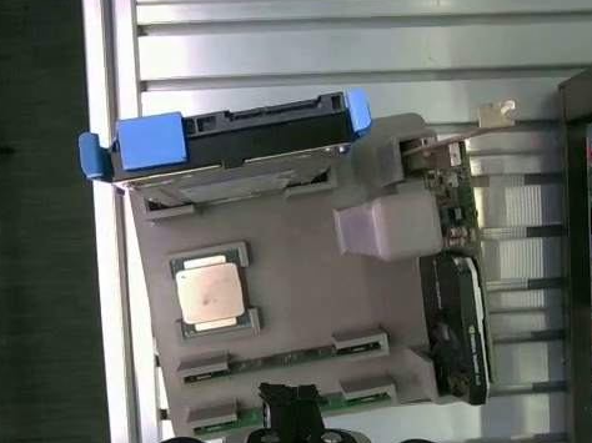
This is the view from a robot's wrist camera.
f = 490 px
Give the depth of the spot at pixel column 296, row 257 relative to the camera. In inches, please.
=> approx. 13.8 inches
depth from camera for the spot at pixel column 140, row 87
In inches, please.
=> approx. 14.0 inches
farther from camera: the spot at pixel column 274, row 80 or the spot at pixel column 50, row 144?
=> the spot at pixel column 50, row 144
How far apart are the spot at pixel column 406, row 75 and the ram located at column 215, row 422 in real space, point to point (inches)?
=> approx. 11.2 inches
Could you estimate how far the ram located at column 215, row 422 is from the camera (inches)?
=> approx. 12.7 inches
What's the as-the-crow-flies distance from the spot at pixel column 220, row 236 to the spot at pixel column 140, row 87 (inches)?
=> approx. 4.8 inches
